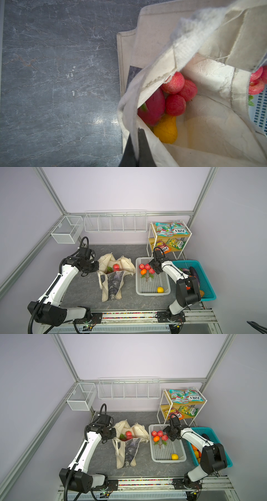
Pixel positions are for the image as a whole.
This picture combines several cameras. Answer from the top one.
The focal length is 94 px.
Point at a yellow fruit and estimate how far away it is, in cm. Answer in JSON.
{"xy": [166, 130], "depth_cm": 25.1}
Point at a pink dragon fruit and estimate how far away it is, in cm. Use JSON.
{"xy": [153, 110], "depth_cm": 21.8}
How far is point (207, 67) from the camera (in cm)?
21.7
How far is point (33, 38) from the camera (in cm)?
24.0
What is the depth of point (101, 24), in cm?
26.5
